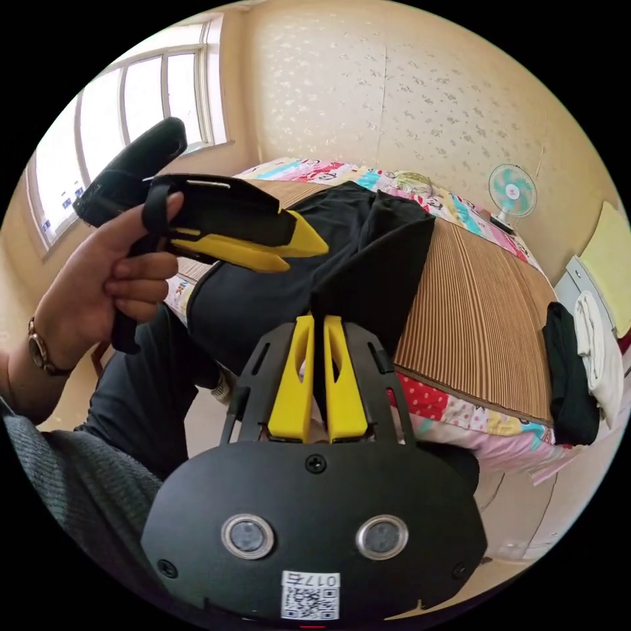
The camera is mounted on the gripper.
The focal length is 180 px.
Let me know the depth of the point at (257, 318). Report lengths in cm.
Around 34.0 centimeters.
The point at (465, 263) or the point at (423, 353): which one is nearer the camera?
The point at (423, 353).
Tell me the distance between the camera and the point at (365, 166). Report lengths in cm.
Around 120.1 centimeters.
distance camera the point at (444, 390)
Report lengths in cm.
Around 26.0 centimeters.
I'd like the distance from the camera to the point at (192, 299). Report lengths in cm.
Around 36.4 centimeters.
